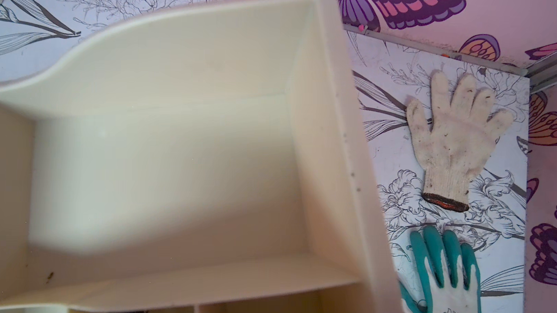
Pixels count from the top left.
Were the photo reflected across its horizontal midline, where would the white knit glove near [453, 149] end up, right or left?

right

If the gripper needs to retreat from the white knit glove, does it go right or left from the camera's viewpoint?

left

